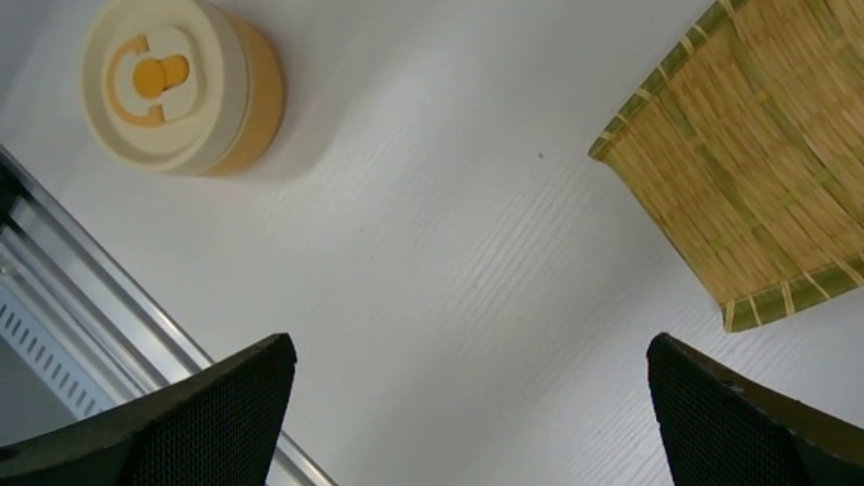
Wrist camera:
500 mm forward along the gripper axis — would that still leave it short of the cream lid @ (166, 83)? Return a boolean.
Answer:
false
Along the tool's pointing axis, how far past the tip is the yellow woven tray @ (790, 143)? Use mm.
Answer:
169 mm in the pointing direction.
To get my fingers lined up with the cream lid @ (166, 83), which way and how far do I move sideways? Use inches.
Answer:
My estimate is 7.4 in left.
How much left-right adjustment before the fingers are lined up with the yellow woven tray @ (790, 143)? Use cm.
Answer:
For the yellow woven tray @ (790, 143): 16.9 cm right.
